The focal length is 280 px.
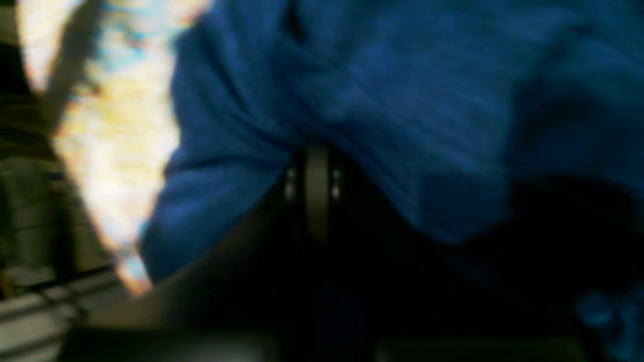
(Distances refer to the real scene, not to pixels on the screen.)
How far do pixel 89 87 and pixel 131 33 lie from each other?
5.5 cm

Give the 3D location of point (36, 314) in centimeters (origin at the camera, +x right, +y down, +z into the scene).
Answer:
(-21.8, 10.2, 20.6)

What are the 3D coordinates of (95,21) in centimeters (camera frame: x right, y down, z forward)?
(-13.6, -9.7, 16.4)

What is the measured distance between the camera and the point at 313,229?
0.316ft

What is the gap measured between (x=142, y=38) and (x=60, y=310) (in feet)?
0.725

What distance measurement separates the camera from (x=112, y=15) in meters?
0.156

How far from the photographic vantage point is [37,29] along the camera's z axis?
194 millimetres

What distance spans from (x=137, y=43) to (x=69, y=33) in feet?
0.231

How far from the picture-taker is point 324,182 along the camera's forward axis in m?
0.093

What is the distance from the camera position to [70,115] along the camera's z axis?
19.3 centimetres

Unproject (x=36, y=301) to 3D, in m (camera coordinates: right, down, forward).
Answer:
(-0.222, 0.094, 0.211)

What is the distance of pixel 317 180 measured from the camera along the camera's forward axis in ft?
0.308

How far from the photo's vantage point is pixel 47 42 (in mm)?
191

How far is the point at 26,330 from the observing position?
0.198 metres

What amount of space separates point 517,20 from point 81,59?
235 mm

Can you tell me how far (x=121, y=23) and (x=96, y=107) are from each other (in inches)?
2.26

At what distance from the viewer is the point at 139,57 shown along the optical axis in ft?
0.502
